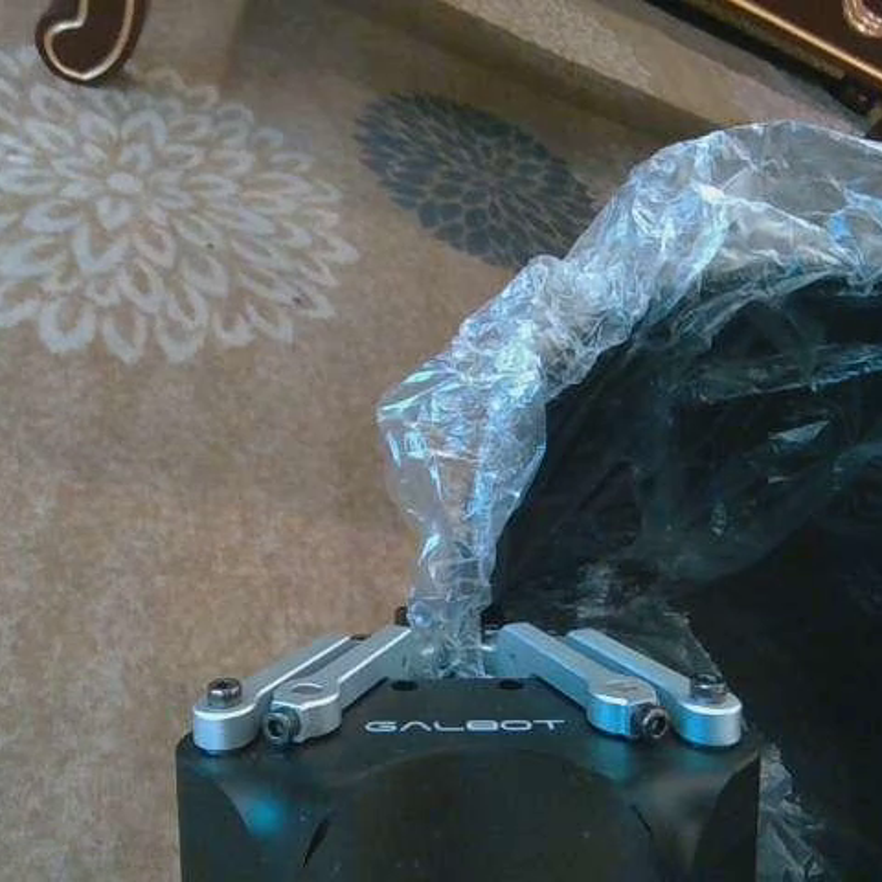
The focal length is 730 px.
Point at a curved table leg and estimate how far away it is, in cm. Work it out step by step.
Position in the image: (89, 32)
Endpoints: (35, 42), (136, 42)
Span in the image = 136 - 35 = 101 px
Real span ~ 9.9 cm
Depth = focal length * real span / span in the image = 730 * 9.9 / 101 = 71.6 cm
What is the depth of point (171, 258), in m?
0.649
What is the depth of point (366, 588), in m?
0.530
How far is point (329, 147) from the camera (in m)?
0.855
